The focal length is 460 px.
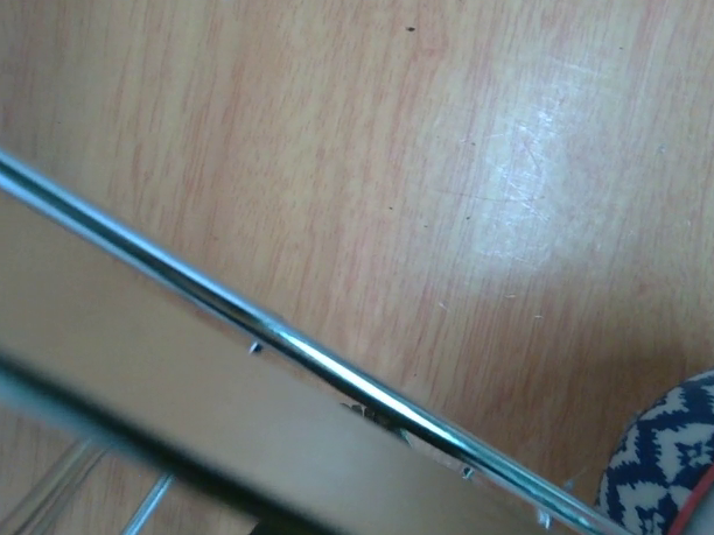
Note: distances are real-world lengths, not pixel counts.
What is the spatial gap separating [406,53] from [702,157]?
10.0 centimetres

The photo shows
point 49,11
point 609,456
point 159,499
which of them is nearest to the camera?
point 49,11

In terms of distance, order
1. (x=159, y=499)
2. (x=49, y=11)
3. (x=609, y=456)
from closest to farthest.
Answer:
(x=49, y=11) < (x=159, y=499) < (x=609, y=456)

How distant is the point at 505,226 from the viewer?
0.446ft

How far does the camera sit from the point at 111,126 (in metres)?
0.116

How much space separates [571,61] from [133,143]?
0.124 meters

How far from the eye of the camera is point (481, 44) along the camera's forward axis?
0.127 m

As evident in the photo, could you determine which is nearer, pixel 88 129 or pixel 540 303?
pixel 88 129

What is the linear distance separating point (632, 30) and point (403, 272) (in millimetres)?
98

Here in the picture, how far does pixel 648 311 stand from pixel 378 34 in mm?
121

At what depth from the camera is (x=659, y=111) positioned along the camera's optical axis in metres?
0.138

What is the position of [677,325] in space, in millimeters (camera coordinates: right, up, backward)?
(106, -19, -150)

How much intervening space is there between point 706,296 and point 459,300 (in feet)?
0.284

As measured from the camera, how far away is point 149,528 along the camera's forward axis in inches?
5.28

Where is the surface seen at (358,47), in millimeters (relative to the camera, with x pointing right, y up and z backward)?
(0, 59, -122)

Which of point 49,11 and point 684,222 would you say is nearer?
point 49,11

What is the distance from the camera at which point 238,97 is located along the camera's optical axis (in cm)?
12.0

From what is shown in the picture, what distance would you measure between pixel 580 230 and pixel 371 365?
0.076m

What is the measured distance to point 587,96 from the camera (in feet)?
0.438

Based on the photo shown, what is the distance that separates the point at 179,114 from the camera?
0.118 meters

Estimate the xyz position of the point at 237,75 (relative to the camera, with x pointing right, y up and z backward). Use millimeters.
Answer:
(-31, 50, -119)

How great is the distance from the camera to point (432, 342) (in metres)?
0.138
